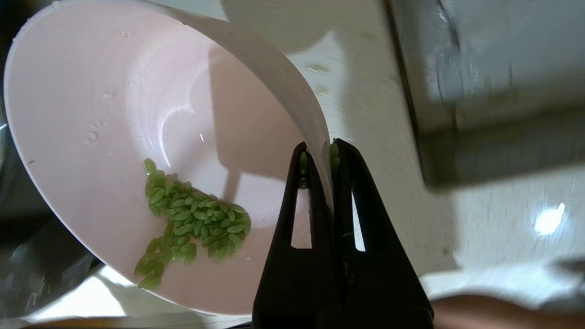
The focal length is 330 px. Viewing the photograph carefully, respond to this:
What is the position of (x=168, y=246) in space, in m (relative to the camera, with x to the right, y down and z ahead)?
(-0.072, 0.048, 0.192)

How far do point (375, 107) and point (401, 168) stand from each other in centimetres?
7.3

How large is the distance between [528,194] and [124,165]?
0.378 metres

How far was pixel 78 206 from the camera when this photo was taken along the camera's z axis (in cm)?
16.9

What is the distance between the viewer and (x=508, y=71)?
1.039 ft

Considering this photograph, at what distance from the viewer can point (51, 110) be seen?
0.154 meters

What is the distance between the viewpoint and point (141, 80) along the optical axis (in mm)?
169

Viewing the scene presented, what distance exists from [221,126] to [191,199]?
0.048 metres

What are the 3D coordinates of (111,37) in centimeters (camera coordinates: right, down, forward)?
(-7.8, -5.5, 14.1)

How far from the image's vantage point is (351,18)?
12.92 inches

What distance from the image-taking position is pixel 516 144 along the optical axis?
0.330m

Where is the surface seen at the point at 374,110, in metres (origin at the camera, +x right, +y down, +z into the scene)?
(0.088, -0.058, 0.349)

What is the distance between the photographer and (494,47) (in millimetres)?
315

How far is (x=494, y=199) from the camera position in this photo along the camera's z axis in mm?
350

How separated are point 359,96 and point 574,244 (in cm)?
27.7

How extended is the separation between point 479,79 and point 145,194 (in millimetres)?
322

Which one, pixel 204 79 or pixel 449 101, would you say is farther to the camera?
pixel 449 101

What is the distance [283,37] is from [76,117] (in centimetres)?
23.8

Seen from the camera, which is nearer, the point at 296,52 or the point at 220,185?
the point at 220,185

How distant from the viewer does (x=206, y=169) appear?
19.7cm

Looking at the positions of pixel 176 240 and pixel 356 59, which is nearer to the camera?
pixel 176 240
